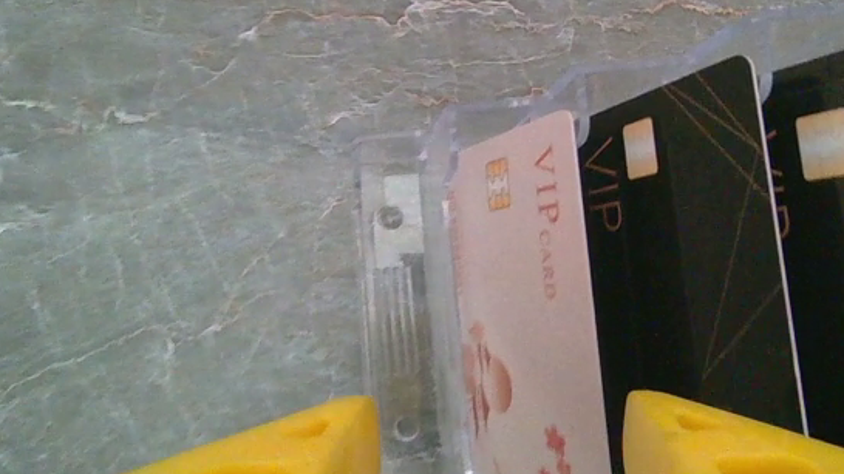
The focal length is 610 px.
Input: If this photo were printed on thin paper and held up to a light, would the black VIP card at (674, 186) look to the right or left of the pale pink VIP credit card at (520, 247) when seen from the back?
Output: Left
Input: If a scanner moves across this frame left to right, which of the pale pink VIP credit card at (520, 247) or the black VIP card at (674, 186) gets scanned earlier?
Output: The pale pink VIP credit card
